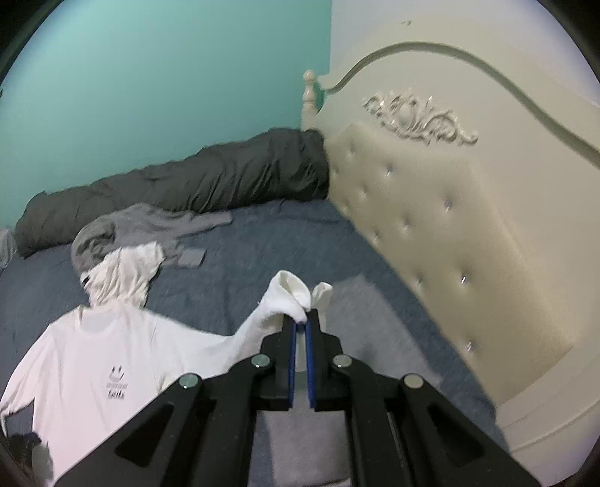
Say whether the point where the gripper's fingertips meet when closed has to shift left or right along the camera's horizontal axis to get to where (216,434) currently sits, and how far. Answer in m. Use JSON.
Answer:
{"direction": "left", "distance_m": 0.023}

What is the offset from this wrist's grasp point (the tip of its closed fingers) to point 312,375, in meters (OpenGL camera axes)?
(0.003, -0.006, 0.053)

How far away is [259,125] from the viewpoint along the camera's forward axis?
961 mm

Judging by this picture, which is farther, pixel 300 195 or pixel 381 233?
pixel 300 195

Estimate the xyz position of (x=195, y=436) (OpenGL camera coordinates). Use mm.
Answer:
(-32, -55, -49)

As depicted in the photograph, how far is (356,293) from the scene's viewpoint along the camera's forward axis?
357 millimetres

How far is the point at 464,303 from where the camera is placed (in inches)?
13.57

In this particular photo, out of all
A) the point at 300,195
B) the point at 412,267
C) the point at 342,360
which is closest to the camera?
the point at 342,360

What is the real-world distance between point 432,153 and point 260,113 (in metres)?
0.865

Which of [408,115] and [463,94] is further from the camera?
[408,115]

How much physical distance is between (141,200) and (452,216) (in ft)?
3.312

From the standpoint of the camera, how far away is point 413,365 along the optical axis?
261mm

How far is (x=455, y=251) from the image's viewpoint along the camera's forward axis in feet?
1.165

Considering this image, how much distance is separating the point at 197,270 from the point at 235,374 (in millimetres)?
598

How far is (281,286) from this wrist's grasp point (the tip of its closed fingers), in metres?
0.024

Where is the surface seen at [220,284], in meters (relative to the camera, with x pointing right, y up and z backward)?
(-0.206, -0.066, -0.567)

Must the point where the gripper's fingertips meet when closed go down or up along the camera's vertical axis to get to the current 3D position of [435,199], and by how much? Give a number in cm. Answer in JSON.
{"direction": "up", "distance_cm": 15.0}

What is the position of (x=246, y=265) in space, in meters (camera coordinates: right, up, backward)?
(-0.148, -0.020, -0.623)

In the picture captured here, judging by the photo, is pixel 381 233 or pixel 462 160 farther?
pixel 381 233

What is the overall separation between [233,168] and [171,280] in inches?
18.81

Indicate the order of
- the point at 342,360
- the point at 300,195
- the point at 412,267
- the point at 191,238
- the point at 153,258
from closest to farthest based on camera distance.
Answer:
the point at 342,360
the point at 412,267
the point at 153,258
the point at 191,238
the point at 300,195

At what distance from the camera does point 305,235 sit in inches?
28.03

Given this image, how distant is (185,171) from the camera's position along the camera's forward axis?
814 mm

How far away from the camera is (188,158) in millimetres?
890

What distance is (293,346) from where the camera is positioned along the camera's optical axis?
0.094 m

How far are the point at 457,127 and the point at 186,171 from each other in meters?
0.917

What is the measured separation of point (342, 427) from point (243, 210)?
0.779 meters
